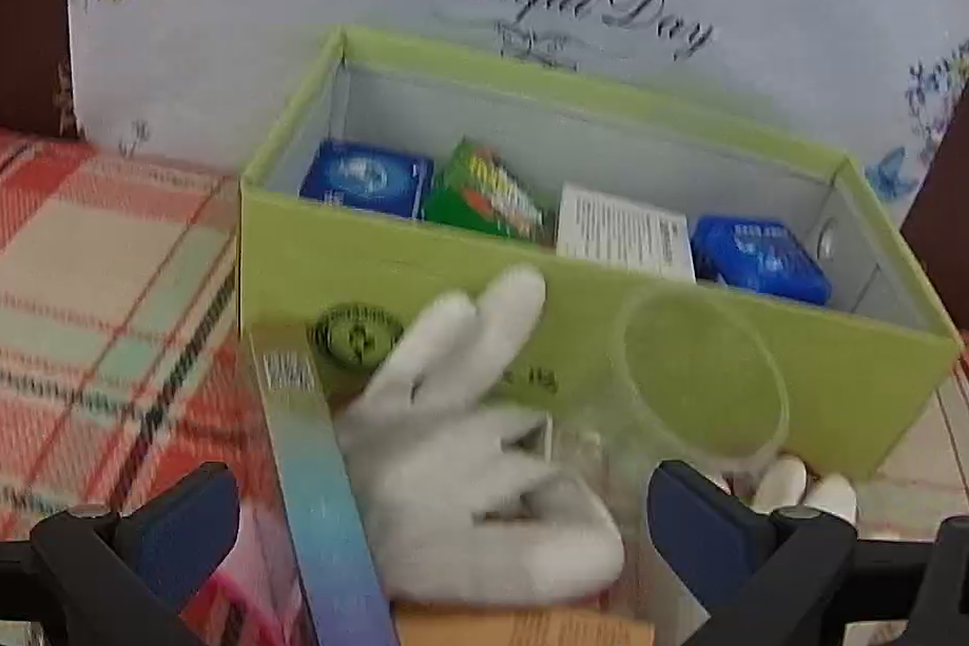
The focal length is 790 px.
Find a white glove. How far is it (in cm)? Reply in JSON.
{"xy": [473, 452], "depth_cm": 25.1}
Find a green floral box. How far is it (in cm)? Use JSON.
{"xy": [490, 202], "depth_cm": 34.3}
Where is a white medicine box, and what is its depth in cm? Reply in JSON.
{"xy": [625, 235], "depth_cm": 35.6}
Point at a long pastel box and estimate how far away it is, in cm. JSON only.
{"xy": [332, 516], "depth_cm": 21.3}
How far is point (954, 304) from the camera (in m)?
0.43
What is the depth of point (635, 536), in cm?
25.8
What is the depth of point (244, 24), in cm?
36.9
